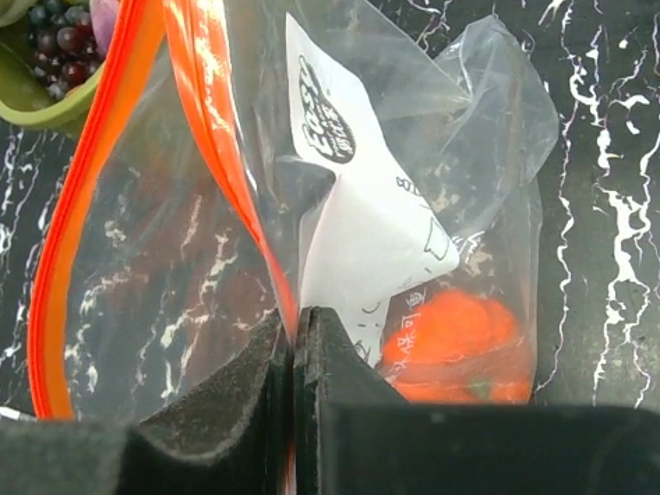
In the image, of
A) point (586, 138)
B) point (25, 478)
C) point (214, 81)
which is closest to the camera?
point (25, 478)

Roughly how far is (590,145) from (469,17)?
15.4cm

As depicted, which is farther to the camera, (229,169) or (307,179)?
(307,179)

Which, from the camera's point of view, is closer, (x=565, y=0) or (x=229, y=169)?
(x=229, y=169)

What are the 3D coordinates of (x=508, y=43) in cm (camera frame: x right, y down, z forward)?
(13.5, -15.4, 45.8)

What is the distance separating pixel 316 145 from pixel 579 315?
12.07 inches

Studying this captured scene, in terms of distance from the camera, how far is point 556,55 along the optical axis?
1.482 ft

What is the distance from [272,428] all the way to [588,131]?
39.1 centimetres

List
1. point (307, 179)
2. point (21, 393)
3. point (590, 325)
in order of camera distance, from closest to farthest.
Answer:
1. point (307, 179)
2. point (590, 325)
3. point (21, 393)

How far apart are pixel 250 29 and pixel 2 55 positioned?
558mm

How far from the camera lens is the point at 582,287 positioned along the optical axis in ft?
1.295

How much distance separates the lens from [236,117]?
0.381 ft

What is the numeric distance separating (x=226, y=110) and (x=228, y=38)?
0.015 m

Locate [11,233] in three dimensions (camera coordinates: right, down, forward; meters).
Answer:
(-0.342, -0.015, 0.648)

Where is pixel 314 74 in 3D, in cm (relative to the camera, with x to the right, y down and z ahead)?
(-0.4, -4.4, 15.3)

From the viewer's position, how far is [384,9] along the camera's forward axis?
0.531 metres

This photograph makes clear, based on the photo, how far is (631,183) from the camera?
0.401 metres

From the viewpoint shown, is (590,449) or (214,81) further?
(214,81)

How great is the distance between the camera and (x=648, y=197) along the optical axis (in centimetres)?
39.4

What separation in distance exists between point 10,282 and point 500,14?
0.538m

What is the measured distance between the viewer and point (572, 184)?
417mm

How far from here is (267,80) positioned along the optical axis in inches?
5.28

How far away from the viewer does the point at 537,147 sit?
42.3 cm
